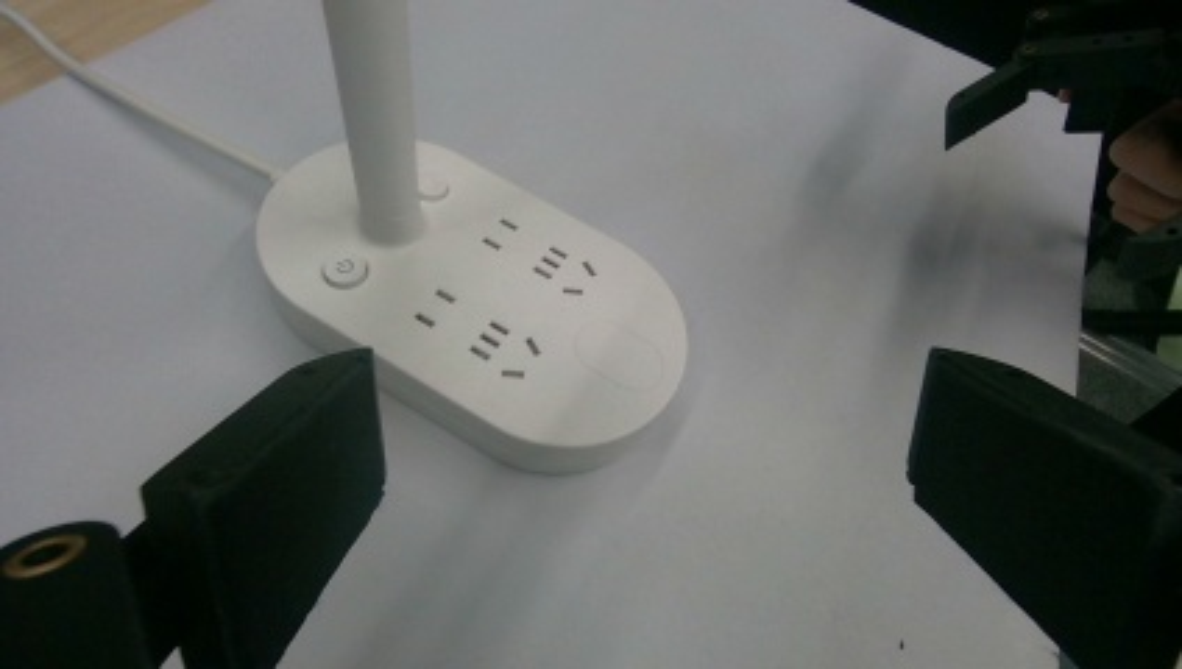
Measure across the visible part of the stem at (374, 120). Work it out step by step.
Real size ≈ 2.2 cm
Edges: (344, 124), (413, 116)
Size in pixels = √((413 − 344)² + (124 − 116)²) = 69 px
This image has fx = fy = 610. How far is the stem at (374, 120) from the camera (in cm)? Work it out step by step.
Depth = focal length × real size / size in pixels = 610 × 2.2 / 69 = 19.4 cm
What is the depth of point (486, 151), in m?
0.312
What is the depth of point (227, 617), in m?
0.062
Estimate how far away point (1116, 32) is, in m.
0.254
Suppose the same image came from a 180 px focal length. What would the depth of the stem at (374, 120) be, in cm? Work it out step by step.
Depth = focal length × real size / size in pixels = 180 × 2.2 / 69 = 5.7 cm
